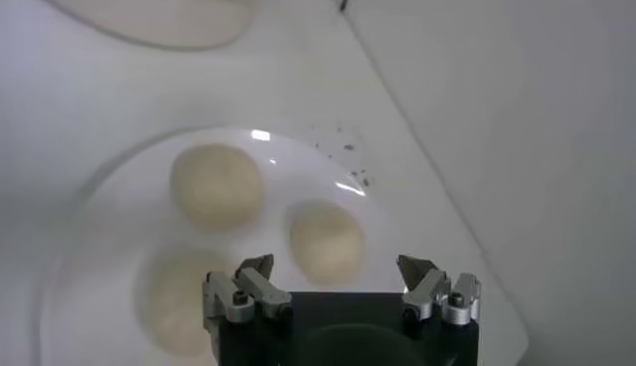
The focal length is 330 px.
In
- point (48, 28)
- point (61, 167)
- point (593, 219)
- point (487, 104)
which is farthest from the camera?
point (487, 104)

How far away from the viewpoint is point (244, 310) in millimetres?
141

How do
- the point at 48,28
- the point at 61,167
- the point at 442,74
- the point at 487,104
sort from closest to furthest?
1. the point at 61,167
2. the point at 48,28
3. the point at 487,104
4. the point at 442,74

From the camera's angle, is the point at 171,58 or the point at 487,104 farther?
the point at 487,104

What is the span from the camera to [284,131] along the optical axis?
1.202 feet

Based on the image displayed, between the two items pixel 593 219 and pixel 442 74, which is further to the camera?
pixel 442 74

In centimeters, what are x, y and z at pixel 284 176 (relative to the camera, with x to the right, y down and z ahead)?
(-4.0, -0.8, 35.1)

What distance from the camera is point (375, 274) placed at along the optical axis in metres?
0.357

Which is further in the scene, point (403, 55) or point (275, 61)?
point (403, 55)

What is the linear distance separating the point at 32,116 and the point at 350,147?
320mm

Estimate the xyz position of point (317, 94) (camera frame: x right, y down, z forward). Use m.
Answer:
(-0.006, -0.119, 0.434)

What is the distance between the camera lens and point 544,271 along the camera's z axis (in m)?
0.412

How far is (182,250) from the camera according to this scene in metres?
0.280

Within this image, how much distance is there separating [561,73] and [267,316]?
1.342 feet

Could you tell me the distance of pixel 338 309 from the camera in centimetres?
15.4

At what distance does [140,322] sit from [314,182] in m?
0.206

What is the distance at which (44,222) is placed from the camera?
25.0 cm

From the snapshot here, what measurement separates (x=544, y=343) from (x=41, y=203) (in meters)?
0.576

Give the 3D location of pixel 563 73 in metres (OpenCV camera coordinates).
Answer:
(0.272, -0.125, 0.361)

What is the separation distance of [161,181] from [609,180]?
451 millimetres

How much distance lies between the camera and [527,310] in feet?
1.432

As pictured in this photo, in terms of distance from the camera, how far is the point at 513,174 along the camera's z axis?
0.427m

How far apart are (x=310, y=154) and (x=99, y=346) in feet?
0.822
